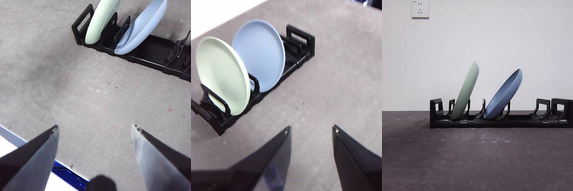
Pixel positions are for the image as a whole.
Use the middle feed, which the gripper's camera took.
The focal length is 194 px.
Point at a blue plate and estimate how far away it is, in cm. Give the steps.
Location: (261, 53)
Edges: (245, 23), (279, 78)
Size in pixels = √((279 − 245)² + (78 − 23)²) = 65 px
Physical size ≈ 18.3 cm
Distance = focal length × physical size ÷ size in pixels = 194 × 18.3 ÷ 65 = 54.6 cm
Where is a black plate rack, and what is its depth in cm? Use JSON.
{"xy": [300, 38], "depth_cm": 71.8}
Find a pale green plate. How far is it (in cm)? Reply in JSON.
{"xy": [222, 73], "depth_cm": 51.4}
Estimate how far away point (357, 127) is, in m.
0.512
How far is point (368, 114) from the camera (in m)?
0.538
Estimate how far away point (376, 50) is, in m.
0.711
